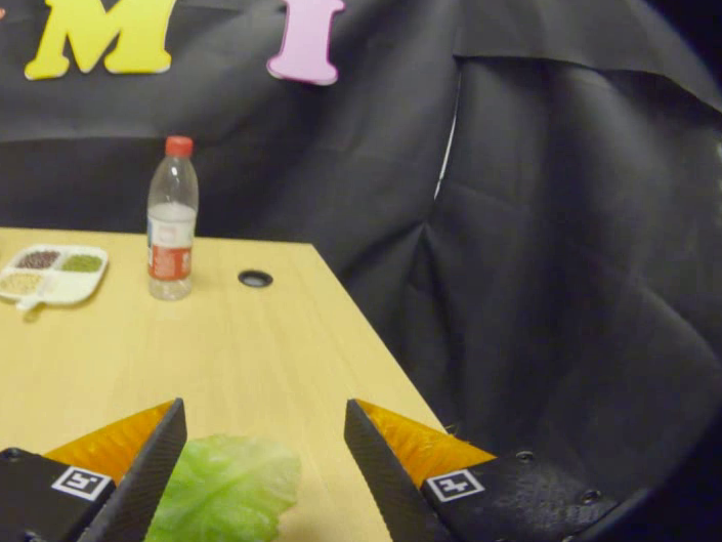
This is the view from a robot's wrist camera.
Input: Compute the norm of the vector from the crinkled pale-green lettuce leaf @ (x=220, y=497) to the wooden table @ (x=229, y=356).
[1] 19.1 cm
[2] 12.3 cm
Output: [1] 19.1 cm
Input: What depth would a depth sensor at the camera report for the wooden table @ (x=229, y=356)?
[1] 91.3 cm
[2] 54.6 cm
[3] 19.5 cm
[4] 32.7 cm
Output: [4] 32.7 cm
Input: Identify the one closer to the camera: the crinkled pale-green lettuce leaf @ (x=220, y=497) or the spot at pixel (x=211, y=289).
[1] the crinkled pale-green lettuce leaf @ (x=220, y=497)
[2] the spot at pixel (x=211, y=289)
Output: [1] the crinkled pale-green lettuce leaf @ (x=220, y=497)
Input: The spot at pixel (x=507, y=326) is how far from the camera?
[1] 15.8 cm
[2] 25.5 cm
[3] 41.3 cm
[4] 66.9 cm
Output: [4] 66.9 cm
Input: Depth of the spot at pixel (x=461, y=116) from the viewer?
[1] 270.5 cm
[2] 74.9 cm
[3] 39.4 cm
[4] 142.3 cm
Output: [2] 74.9 cm
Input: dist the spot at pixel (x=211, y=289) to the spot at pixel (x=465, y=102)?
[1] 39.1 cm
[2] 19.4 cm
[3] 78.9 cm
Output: [3] 78.9 cm
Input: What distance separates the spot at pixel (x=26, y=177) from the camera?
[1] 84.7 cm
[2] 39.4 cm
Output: [2] 39.4 cm
